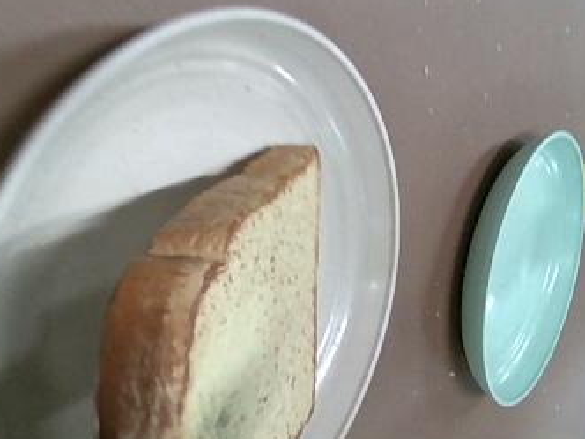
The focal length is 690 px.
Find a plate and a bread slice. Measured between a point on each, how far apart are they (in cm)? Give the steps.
Plate: at (525, 249), depth ~ 51.7 cm
Bread slice: at (208, 351), depth ~ 15.5 cm
Gap across the image ~ 18.2 cm
Depth gap = 51.7 - 15.5 = 36.2 cm
Straight-line distance = sqrt(gap across the image**2 + depth gap**2) = sqrt(18.2**2 + 36.2**2) = 40.5 cm
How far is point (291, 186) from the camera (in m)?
0.219
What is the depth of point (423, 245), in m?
0.391
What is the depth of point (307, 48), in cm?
24.2
